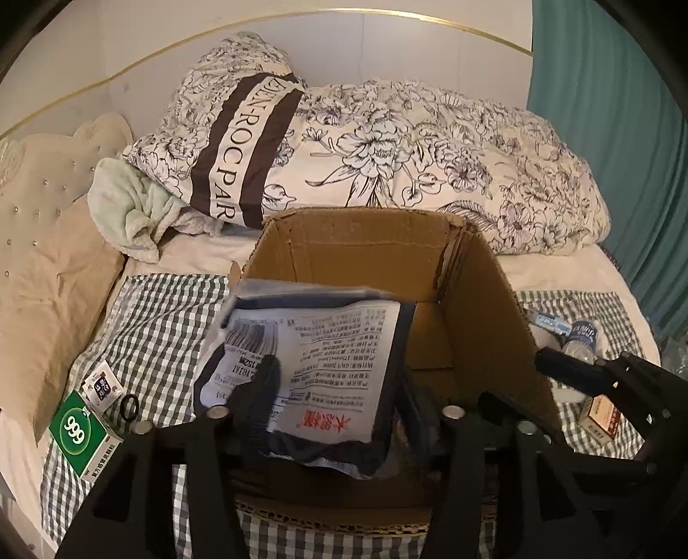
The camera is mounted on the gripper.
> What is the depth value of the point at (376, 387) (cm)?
9 cm
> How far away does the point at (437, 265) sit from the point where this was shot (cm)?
31 cm
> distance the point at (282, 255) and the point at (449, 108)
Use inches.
22 in
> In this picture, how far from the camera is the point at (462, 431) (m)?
0.06 m
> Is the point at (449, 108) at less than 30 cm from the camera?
No
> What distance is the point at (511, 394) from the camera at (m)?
0.17 m
